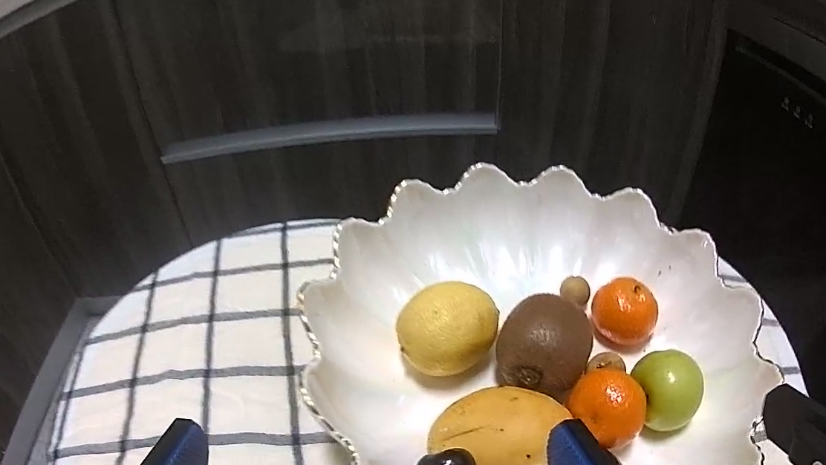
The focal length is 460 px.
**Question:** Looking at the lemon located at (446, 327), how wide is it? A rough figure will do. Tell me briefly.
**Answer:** Looks like 59 millimetres.

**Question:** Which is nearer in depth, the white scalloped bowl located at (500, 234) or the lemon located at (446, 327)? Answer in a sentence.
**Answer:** That would be the lemon.

